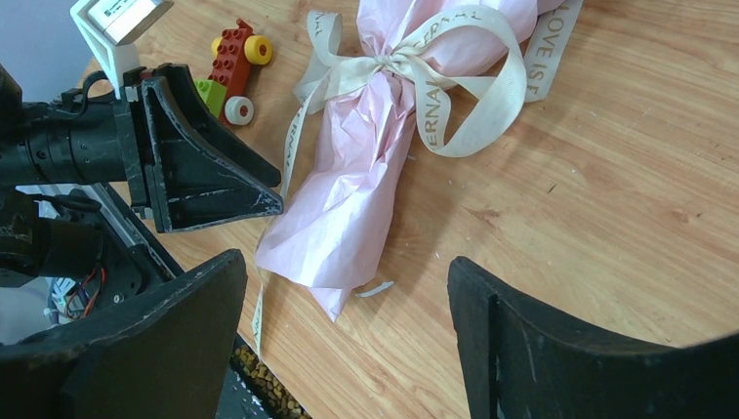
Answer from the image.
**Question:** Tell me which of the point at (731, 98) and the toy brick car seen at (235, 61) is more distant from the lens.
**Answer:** toy brick car seen at (235, 61)

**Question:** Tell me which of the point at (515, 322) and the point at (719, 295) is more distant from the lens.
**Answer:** point at (719, 295)

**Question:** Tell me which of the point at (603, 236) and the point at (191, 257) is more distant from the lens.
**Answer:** point at (191, 257)

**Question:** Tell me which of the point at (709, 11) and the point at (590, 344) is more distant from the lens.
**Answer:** point at (709, 11)

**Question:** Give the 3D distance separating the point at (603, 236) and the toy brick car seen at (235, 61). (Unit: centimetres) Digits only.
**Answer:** 35.0

